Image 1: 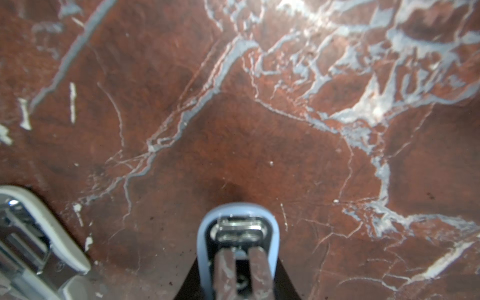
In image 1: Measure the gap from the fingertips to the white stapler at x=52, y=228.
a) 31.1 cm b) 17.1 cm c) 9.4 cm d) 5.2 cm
c)
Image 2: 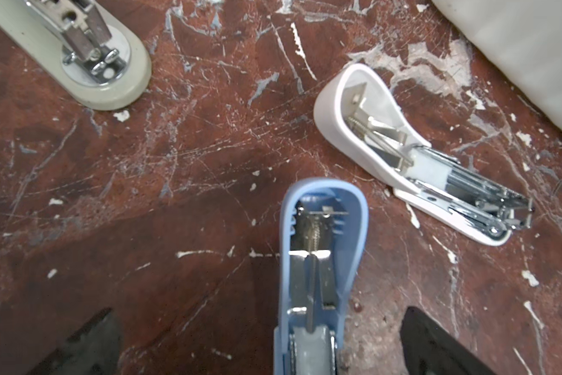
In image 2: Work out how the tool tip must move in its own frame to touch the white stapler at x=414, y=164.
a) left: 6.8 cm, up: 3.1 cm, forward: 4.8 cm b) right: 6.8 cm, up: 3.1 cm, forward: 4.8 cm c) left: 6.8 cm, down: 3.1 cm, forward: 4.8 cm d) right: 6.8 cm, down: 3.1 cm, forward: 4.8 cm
b)
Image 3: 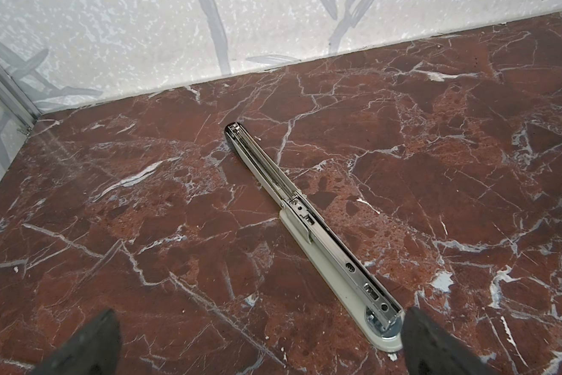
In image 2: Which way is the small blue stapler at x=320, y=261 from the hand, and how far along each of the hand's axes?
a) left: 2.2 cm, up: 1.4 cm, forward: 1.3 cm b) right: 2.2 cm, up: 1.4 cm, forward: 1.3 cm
b)
